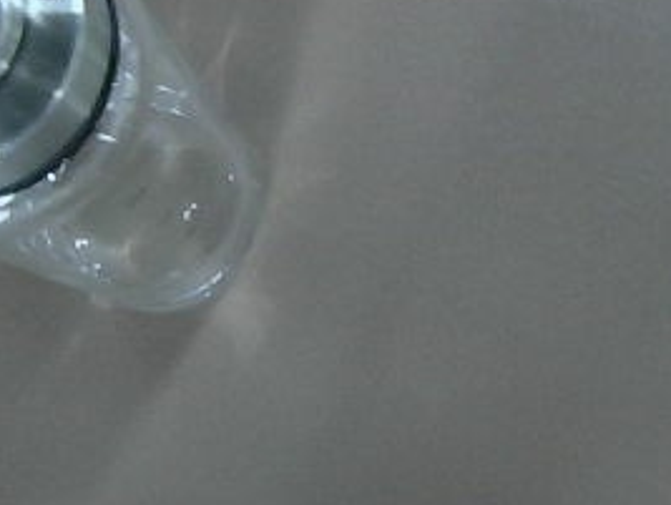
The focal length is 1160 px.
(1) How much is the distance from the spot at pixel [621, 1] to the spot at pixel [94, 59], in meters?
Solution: About 0.203 meters.
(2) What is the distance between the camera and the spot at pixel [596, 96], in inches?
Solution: About 13.4 inches.
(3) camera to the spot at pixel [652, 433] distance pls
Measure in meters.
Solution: About 0.330 meters.
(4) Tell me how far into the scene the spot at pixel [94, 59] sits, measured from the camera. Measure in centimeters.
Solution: About 19.0 centimeters.
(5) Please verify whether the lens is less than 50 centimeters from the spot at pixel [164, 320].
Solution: Yes.
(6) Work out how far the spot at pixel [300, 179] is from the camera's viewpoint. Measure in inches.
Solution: About 13.6 inches.
